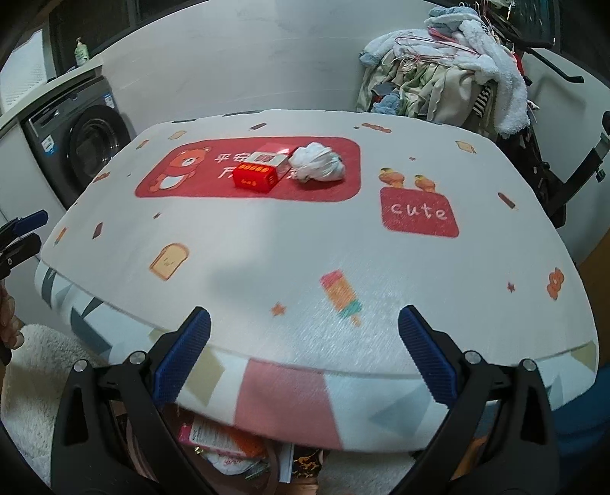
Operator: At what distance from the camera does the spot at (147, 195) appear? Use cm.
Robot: ~31.8 cm.
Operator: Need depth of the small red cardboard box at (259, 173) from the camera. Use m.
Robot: ~0.277 m.
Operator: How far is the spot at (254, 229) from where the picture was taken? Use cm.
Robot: ~24.8 cm.
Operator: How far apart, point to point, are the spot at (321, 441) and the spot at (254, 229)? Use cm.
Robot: ~21.2 cm.
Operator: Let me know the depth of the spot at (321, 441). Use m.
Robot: ~0.126 m.
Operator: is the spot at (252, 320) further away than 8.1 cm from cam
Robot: Yes.
